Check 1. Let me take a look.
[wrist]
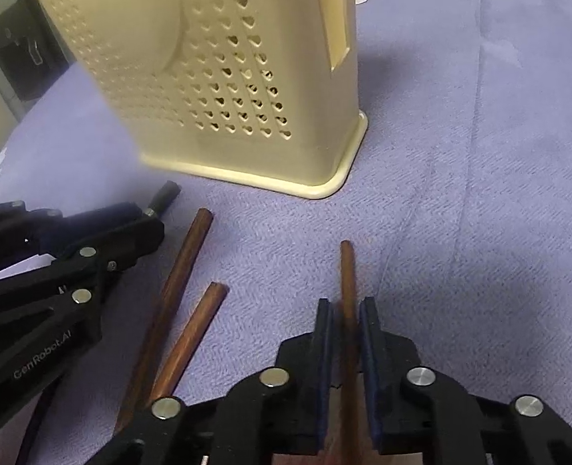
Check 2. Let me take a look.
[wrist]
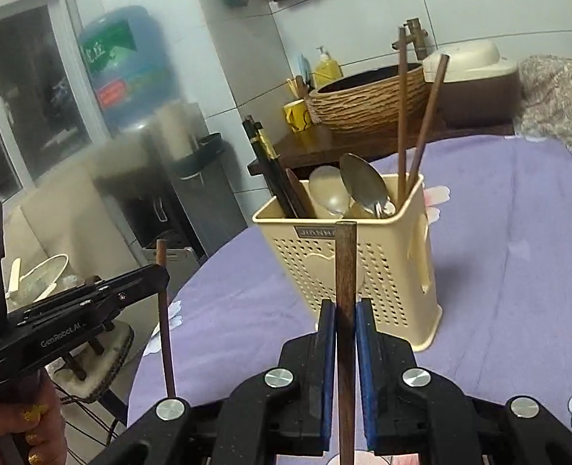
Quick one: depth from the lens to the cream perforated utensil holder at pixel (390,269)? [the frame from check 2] About 25.9 cm.
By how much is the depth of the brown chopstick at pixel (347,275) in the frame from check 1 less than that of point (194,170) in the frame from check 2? 91.4 cm.
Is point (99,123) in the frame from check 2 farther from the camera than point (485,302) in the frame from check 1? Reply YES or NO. YES.
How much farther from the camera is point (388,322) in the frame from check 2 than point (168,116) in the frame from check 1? 15.2 cm.
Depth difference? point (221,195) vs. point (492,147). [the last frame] About 70.3 cm.
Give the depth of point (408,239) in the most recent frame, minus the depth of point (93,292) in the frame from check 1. 13.9 cm.
